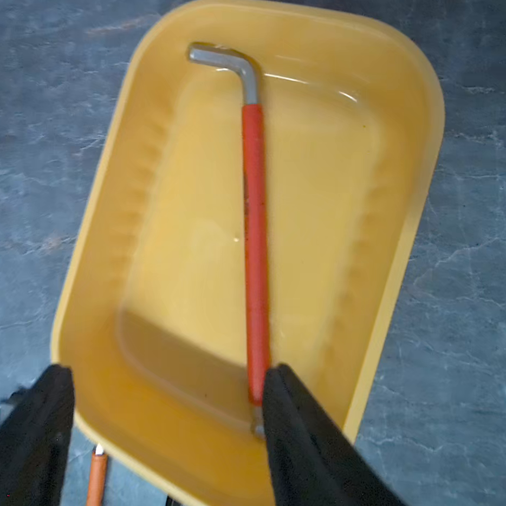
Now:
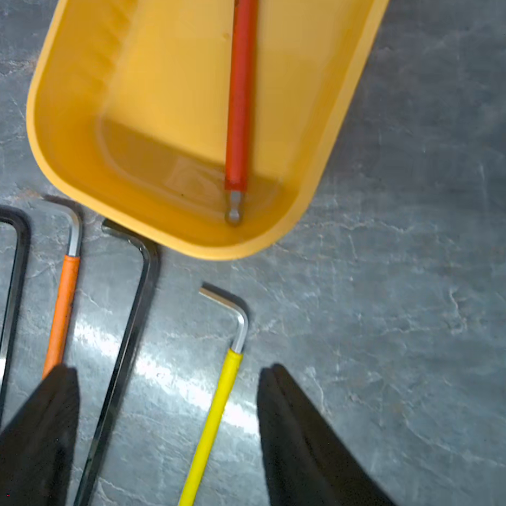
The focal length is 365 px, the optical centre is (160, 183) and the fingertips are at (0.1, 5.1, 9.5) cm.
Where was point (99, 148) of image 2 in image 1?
[119, 345]
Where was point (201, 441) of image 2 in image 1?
out of view
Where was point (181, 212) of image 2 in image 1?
[205, 423]
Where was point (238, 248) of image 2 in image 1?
out of view
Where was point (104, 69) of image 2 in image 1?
[122, 265]
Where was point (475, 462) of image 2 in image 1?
out of view
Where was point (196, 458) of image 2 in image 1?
out of view
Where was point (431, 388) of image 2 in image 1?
out of view
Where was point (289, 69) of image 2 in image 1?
[302, 275]
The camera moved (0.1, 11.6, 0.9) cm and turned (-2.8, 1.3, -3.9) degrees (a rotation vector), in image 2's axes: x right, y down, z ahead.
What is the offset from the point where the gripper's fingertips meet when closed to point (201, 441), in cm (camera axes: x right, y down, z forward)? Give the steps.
Same point in image 1: out of view, so can't triangulate
Depth ≈ 22.9 cm
Right of the camera ≈ 2.6 cm
Down from the camera ≈ 15.1 cm
From the fingertips = (right, down, depth) - fingertips = (2.6, 15.1, 22.9) - (0.1, 5.1, 9.5) = (2.5, 10.0, 13.4) cm
Would closing now pinch that exact spot? no
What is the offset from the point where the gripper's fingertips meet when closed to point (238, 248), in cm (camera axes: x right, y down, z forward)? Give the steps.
Same point in image 1: out of view, so can't triangulate
Depth ≈ 17.2 cm
Right of the camera ≈ 3.7 cm
Down from the camera ≈ 2.9 cm
From the fingertips = (right, down, depth) - fingertips = (3.7, 2.9, 17.2) - (0.1, 5.1, 9.5) = (3.6, -2.2, 7.7) cm
Would closing now pinch that exact spot? no
